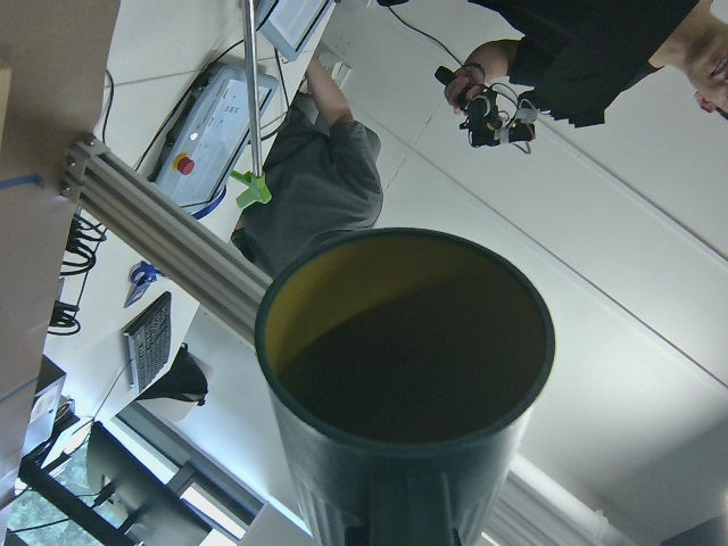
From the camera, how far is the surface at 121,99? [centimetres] That's 70.9 cm.
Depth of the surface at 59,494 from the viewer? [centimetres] About 118.6 cm from the camera.
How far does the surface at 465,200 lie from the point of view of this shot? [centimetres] Around 242.1 cm.
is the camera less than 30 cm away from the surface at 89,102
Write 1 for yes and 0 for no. 0
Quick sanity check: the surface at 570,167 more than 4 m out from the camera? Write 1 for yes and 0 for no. 0
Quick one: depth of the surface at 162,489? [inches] Maybe 42.2 in.
